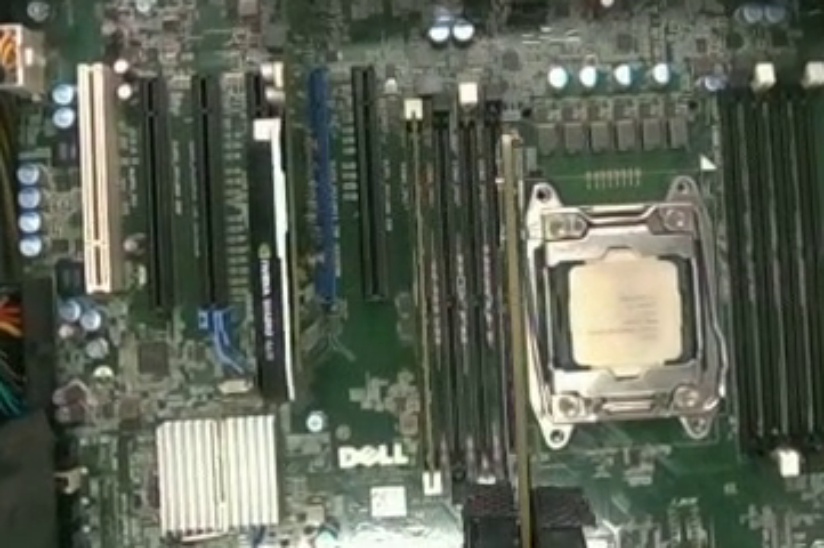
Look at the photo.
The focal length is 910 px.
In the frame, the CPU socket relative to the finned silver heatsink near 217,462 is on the right.
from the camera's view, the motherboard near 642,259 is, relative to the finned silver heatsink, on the right.
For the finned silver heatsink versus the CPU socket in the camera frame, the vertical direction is down.
